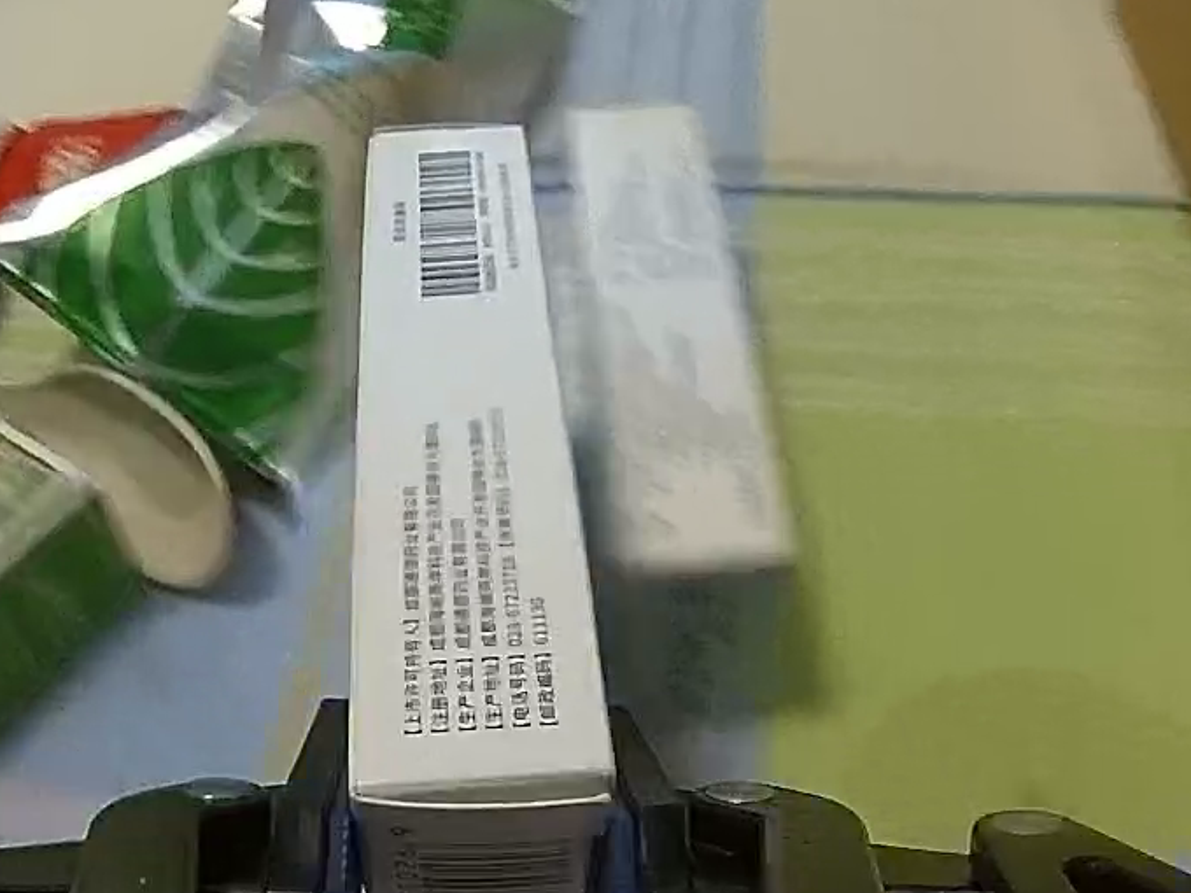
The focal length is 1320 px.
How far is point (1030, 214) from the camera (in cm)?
29.1
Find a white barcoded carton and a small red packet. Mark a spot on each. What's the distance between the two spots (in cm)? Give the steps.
White barcoded carton: at (479, 731), depth ≈ 10.9 cm
Small red packet: at (41, 154), depth ≈ 32.2 cm
Gap in the image plane ≈ 14.5 cm
Depth gap = 32.2 - 10.9 = 21.3 cm
Straight-line distance = √(gap in the image plane² + depth gap²) = √(14.5² + 21.3²) = 25.8 cm
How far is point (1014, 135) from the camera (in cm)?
31.5
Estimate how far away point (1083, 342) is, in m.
0.26
